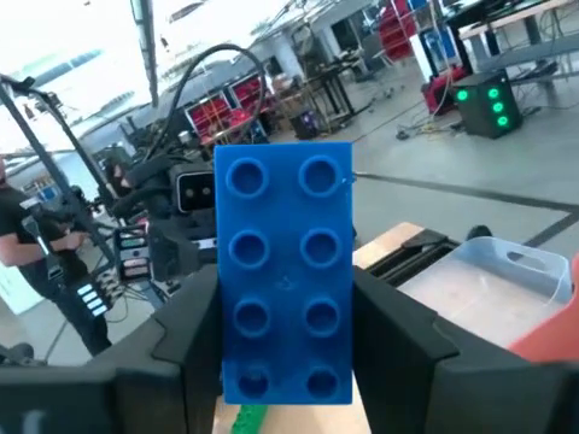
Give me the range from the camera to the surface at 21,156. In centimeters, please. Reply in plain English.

The surface at 21,156 lies at roughly 422.2 cm from the camera.

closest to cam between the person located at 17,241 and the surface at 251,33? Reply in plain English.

Between the person located at 17,241 and the surface at 251,33, the one closer to the camera is the person located at 17,241.

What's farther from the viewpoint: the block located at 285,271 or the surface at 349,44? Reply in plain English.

Given the block located at 285,271 and the surface at 349,44, the farther one from the lens is the surface at 349,44.

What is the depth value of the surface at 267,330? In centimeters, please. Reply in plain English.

From the lens, the surface at 267,330 is about 8.9 cm away.

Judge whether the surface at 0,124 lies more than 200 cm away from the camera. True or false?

True

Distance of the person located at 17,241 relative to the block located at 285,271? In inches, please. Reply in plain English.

As the crow flies, the block located at 285,271 to the person located at 17,241 is 80.1 in.

